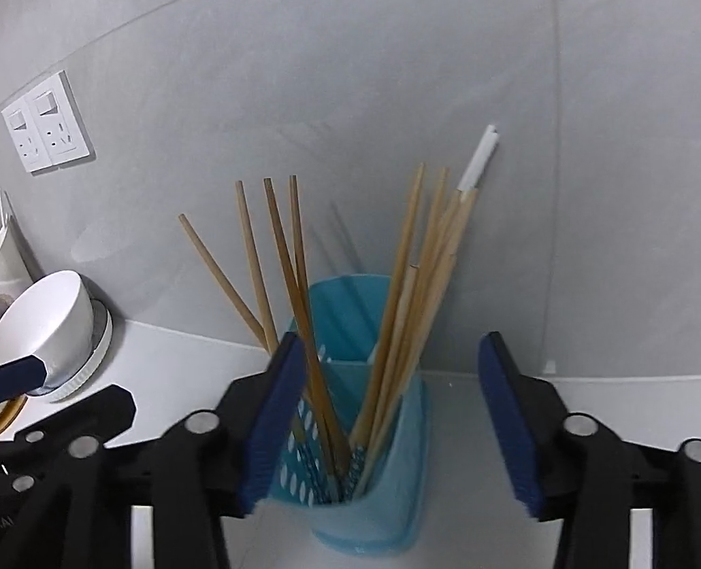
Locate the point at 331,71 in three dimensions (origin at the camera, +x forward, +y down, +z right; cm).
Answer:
(21.2, -11.8, -1.3)

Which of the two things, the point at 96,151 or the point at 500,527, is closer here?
the point at 500,527

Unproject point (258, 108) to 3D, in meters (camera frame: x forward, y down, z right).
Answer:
(0.243, -0.109, -0.060)

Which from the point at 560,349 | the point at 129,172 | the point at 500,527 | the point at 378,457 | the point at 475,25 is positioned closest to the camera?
the point at 475,25

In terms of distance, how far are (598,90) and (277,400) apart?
0.202m

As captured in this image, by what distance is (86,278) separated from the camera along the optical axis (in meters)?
0.499

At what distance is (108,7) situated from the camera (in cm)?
21.9

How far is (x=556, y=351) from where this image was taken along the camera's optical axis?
304 millimetres

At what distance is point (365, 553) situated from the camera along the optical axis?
0.253 meters

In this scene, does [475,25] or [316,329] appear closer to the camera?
[475,25]

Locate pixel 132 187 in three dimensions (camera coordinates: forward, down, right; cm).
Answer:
(33.7, -8.2, -20.0)

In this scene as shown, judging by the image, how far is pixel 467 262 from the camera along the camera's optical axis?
272mm

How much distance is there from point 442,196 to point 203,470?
0.209m

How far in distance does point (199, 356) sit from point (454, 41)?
1.335ft

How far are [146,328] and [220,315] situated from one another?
0.163 meters

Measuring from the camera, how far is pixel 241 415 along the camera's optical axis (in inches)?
3.48

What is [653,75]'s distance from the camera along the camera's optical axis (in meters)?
0.150

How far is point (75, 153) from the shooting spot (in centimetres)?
33.1

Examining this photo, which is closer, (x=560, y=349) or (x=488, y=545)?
(x=488, y=545)

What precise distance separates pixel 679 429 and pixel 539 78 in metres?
0.295

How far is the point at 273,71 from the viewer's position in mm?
223

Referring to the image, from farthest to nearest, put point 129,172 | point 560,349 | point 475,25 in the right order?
point 129,172, point 560,349, point 475,25

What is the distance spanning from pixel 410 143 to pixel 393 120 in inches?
0.65
